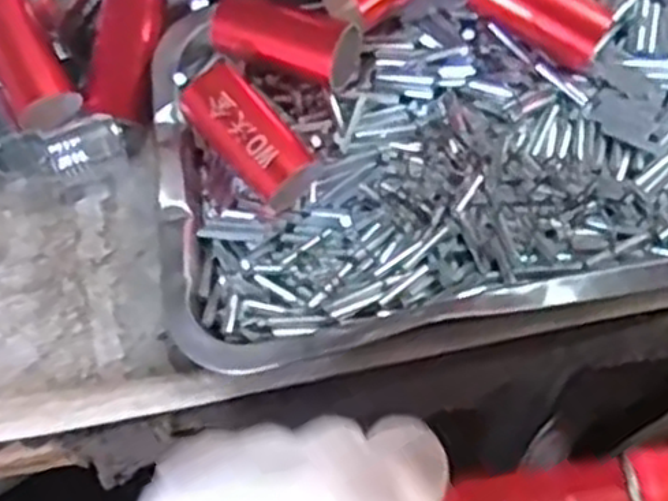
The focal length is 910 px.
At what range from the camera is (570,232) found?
0.38 meters

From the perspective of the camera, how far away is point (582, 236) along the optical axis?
1.249ft

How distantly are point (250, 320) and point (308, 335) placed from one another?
26 millimetres

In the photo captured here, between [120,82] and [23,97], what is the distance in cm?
4.5

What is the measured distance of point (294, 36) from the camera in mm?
403

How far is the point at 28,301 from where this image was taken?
15.93 inches

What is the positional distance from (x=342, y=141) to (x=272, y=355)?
105mm

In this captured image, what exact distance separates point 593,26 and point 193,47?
181 mm

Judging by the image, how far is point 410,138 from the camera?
40.6 centimetres

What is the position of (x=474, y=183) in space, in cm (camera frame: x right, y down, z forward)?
(6.2, -2.9, 39.8)

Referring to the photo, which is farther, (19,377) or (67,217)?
(67,217)

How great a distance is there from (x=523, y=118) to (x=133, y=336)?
200 millimetres

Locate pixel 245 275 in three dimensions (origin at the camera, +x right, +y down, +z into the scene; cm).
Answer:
(-3.7, 1.0, 37.9)

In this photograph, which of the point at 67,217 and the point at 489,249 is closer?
the point at 489,249

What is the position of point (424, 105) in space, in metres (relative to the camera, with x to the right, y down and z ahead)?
(0.041, -0.065, 0.412)

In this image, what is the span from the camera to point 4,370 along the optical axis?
391 millimetres

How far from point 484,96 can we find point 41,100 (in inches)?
7.83

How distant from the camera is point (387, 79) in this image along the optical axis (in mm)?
418

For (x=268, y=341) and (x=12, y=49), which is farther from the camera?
(x=12, y=49)

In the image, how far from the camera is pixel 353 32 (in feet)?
1.29

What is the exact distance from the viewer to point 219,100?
1.247ft
